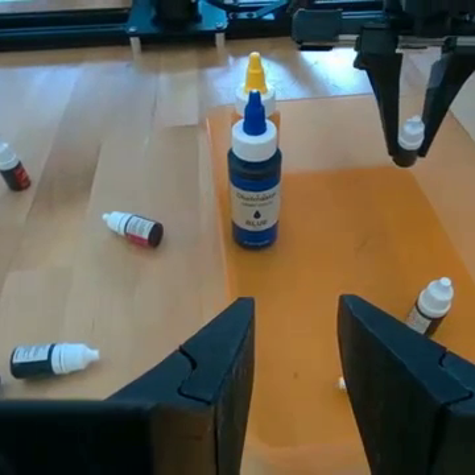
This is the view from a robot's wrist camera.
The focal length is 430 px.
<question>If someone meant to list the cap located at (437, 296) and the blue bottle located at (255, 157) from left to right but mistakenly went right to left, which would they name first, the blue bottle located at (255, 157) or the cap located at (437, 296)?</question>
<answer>the cap</answer>
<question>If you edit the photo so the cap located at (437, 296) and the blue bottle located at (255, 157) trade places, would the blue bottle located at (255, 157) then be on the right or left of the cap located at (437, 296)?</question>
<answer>right</answer>
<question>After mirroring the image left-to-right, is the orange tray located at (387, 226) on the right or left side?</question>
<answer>left</answer>
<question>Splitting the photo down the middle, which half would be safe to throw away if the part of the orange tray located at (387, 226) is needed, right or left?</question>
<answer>left</answer>
